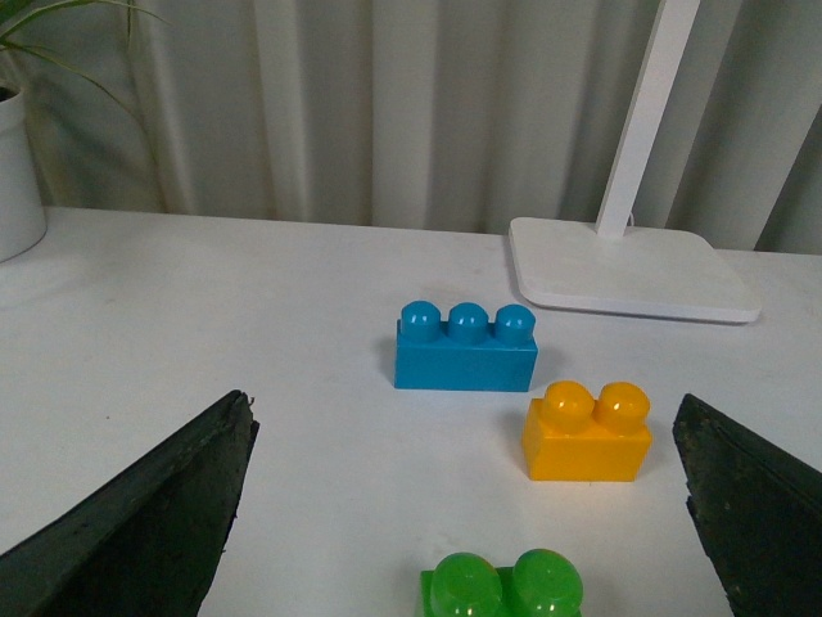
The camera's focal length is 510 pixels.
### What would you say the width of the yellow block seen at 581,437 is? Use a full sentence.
To fit around the yellow block seen at 581,437, the fingers should spread 7.0 centimetres.

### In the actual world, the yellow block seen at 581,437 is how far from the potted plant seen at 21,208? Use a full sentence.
Between the yellow block seen at 581,437 and the potted plant seen at 21,208, the distance is 52.9 centimetres.

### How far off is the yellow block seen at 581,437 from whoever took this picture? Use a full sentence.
The yellow block seen at 581,437 appears at a camera distance of 28.3 centimetres.

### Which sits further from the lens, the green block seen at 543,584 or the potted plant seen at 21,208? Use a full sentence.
From the camera's viewpoint, the farther of the potted plant seen at 21,208 and the green block seen at 543,584 is the potted plant.

